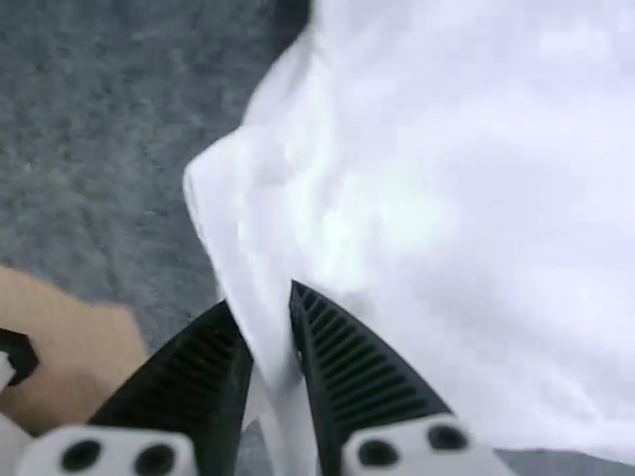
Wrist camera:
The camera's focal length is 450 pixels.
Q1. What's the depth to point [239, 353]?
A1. approx. 10 centimeters

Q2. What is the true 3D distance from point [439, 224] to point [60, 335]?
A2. approx. 14 centimeters

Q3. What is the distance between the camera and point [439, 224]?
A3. approx. 14 centimeters

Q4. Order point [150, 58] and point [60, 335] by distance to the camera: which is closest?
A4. point [150, 58]

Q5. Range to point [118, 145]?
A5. approx. 13 centimeters

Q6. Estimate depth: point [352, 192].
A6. approx. 13 centimeters

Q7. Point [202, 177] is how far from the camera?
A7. approx. 13 centimeters

